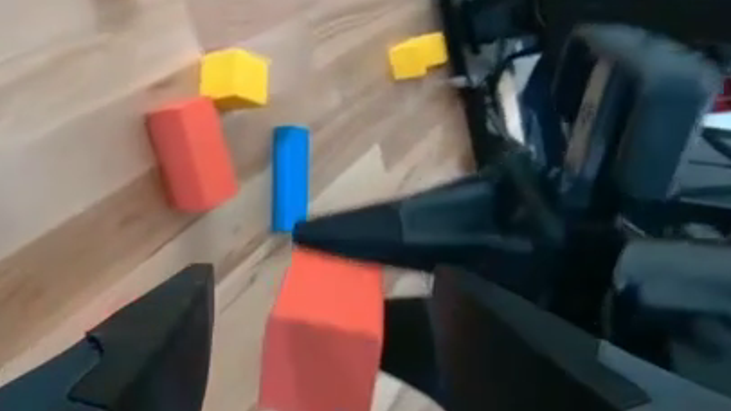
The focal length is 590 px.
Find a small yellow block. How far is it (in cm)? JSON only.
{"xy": [234, 71], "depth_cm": 35.6}
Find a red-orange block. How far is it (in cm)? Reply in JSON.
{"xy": [326, 316], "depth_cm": 15.2}
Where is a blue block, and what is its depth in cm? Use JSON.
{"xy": [290, 136], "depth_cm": 42.1}
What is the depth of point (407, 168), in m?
0.586
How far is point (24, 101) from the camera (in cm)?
28.3
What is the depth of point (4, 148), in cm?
27.5
